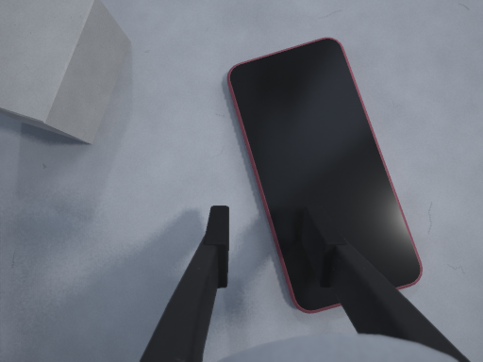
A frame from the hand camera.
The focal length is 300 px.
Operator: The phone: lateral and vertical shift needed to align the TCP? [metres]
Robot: right 0.031 m, up 0.022 m
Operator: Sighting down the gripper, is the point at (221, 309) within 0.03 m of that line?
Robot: no
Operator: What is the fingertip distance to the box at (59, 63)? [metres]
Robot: approximately 0.125 m
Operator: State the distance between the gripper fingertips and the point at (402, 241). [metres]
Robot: approximately 0.073 m
